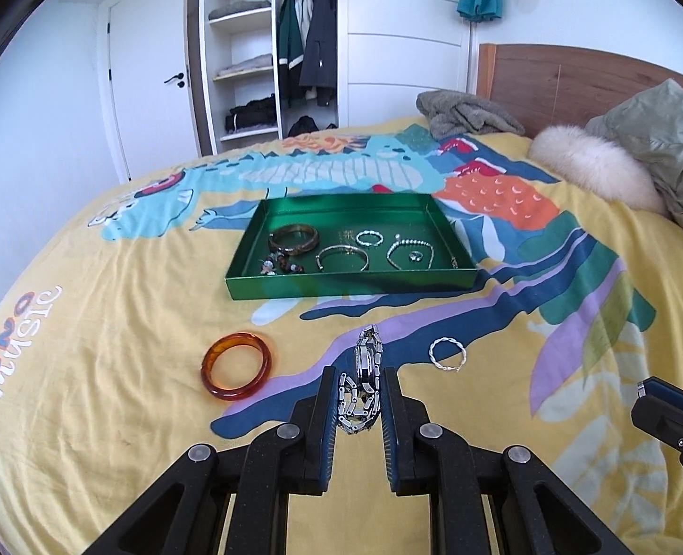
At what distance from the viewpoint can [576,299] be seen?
0.937 ft

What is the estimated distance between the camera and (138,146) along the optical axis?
5.577 ft

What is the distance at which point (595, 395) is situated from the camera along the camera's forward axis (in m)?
0.191

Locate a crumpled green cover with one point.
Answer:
[673,152]

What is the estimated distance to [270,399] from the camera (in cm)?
24.0

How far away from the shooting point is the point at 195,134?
5.356 feet

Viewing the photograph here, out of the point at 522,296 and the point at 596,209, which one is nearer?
the point at 522,296

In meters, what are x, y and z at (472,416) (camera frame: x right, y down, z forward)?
(0.112, 0.119, 0.211)

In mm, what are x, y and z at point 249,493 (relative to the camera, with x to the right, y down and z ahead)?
(-23, 50, 52)

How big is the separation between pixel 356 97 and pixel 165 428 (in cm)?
158.1

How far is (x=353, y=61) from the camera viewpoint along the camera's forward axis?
3.923 feet

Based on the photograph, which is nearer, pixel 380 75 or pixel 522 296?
pixel 522 296

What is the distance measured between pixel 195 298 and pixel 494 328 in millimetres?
363

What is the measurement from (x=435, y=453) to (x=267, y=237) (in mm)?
421

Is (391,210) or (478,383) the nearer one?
(478,383)

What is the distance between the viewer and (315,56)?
1.189m

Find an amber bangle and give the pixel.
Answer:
[211, 374]

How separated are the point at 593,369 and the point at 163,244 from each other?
65.5 cm

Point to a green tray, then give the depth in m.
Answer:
(352, 286), 0.329 m

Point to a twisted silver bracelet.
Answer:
(435,355)

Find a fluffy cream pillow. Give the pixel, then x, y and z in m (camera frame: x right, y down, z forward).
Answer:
(593, 165), at (0.451, -0.217, 0.351)

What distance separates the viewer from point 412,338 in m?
0.283

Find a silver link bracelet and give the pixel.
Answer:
(363, 378)
